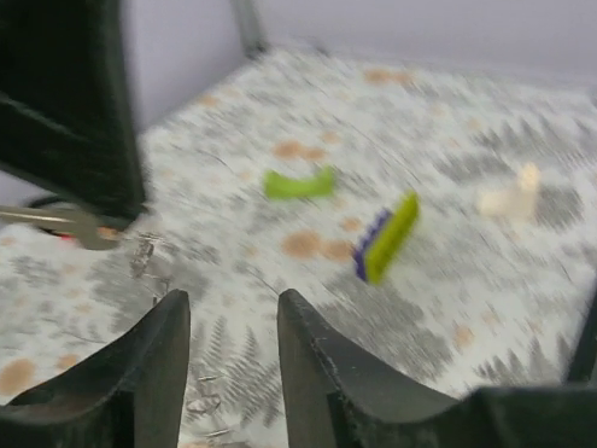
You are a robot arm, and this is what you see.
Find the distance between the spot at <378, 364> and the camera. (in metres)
0.094

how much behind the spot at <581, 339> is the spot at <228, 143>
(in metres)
0.336

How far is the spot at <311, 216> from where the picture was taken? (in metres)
0.557

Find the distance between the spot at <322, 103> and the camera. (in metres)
0.742

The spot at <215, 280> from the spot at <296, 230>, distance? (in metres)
0.100

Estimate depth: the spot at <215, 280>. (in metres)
0.509

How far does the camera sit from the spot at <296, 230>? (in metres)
0.545

